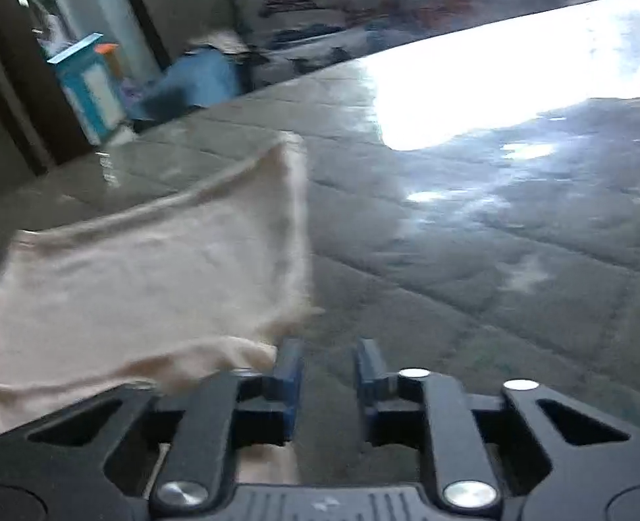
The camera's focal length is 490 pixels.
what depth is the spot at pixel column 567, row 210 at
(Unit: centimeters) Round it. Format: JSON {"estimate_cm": 22}
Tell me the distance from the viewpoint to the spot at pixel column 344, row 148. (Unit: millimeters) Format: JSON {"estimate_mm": 346}
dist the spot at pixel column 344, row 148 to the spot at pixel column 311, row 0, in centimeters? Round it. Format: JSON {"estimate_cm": 149}
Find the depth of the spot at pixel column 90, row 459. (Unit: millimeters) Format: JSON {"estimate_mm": 63}
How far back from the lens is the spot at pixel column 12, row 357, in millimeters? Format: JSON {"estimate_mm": 284}
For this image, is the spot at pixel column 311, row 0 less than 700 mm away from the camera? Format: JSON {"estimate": false}
